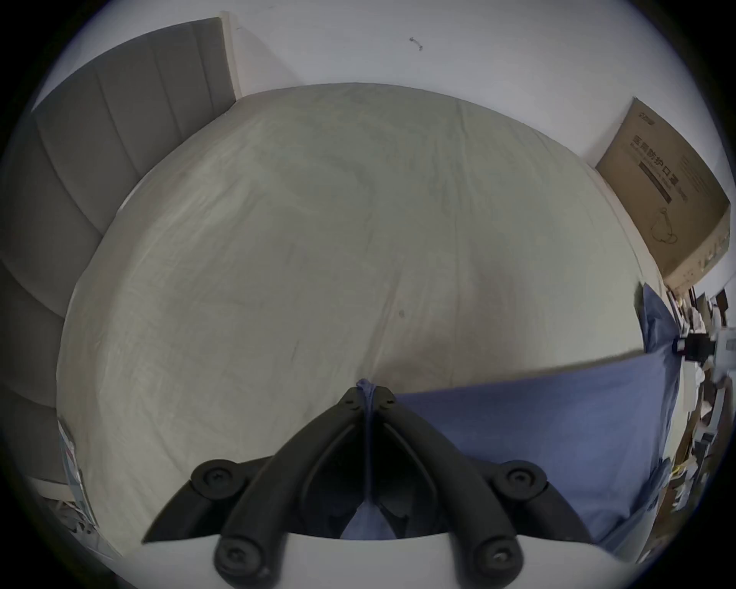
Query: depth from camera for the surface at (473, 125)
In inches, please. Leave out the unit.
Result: 13
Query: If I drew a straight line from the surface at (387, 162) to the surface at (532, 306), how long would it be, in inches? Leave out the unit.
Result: 8
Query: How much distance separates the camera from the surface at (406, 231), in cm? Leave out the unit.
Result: 17
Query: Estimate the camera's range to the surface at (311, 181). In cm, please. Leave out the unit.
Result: 20
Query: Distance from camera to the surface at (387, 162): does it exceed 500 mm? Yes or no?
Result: No.
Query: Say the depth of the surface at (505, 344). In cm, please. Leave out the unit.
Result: 14
